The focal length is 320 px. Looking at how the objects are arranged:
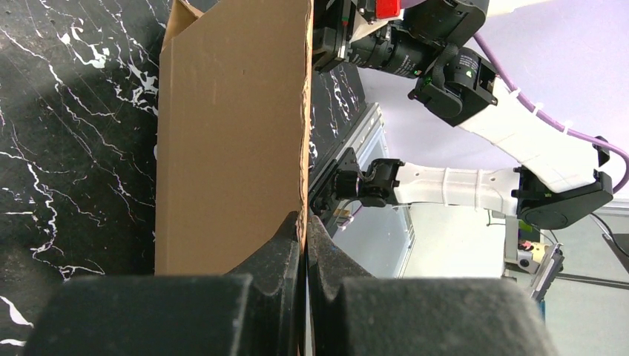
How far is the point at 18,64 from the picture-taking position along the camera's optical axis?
0.266 metres

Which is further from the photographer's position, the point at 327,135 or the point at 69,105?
the point at 327,135

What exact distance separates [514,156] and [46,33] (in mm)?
533

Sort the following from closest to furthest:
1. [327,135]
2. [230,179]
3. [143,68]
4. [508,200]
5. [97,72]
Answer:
[230,179] → [97,72] → [143,68] → [508,200] → [327,135]

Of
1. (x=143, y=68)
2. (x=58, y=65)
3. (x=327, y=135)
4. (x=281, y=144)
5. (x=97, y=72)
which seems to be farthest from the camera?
(x=327, y=135)

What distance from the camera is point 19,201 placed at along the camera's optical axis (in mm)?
269

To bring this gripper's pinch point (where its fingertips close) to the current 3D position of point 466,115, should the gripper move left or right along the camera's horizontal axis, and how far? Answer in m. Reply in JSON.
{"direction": "right", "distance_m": 0.192}

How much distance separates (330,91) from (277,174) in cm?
55.1

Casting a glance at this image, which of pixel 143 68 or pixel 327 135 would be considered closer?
pixel 143 68

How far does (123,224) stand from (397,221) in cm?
85.7

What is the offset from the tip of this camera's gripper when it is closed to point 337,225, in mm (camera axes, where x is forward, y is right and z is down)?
(564, 65, 82)

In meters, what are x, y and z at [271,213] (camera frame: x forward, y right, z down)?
(0.160, -0.018, 0.016)

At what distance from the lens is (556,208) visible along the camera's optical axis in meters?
0.441

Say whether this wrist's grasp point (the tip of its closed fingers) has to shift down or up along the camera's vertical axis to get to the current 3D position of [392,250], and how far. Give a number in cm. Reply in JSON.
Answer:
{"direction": "down", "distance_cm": 20.0}

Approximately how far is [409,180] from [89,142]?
47.9 cm

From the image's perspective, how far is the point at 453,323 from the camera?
0.030 metres

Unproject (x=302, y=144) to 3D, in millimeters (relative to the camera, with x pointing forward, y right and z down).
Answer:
(143, -3, -16)

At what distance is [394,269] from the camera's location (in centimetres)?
103.0

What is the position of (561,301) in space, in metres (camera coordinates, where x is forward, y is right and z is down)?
(2.451, 1.955, 0.933)

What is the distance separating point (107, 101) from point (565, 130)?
535 millimetres

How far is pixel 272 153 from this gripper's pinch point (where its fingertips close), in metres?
0.038

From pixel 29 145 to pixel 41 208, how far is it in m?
0.056

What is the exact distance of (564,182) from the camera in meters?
0.417

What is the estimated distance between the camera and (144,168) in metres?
0.357

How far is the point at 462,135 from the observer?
0.805m

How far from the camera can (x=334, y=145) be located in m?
0.694

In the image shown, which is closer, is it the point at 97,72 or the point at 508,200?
the point at 97,72
